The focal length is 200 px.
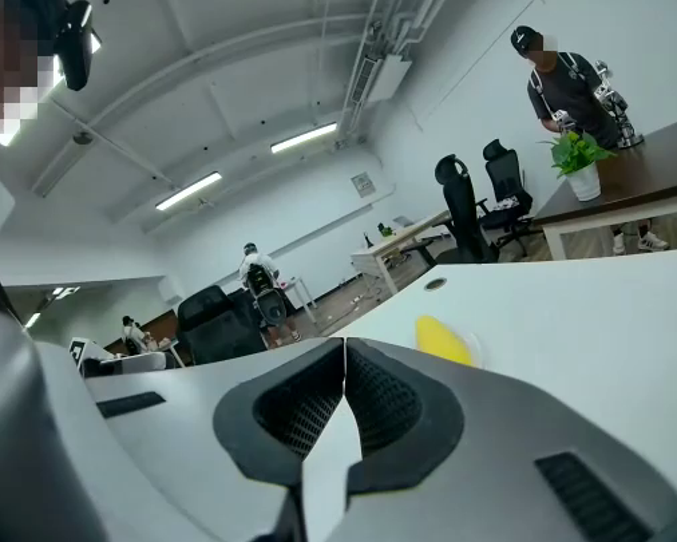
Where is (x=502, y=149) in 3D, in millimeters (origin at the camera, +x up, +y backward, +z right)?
(1230, -1537, 1744)

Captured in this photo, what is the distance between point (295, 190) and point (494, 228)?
13.113ft

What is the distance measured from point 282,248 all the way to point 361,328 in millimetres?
4171

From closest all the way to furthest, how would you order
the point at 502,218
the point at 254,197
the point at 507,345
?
1. the point at 507,345
2. the point at 502,218
3. the point at 254,197

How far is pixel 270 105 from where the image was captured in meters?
2.56

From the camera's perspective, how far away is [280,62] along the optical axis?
181.8cm

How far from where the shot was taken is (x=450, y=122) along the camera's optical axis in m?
2.25

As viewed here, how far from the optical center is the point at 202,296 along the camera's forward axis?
1.09m

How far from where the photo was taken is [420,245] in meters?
1.30

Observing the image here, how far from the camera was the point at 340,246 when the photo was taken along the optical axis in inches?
182.81

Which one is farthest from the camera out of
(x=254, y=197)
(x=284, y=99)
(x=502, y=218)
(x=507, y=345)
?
(x=254, y=197)

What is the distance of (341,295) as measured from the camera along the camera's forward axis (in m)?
4.18

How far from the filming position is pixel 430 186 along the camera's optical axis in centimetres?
346.0

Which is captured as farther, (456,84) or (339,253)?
(339,253)

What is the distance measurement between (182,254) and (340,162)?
4401 millimetres

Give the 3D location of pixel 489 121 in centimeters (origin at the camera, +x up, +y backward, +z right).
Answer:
(180.2, -173.7, 188.9)

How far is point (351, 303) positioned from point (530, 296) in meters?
3.26

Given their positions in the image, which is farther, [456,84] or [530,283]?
[456,84]

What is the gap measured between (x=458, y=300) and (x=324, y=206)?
14.599 feet

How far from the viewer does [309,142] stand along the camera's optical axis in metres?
3.82

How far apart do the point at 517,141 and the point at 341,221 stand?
3.65 meters

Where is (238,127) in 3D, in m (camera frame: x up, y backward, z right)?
(2.353, -2.711, -1.715)

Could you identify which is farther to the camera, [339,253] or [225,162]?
[339,253]
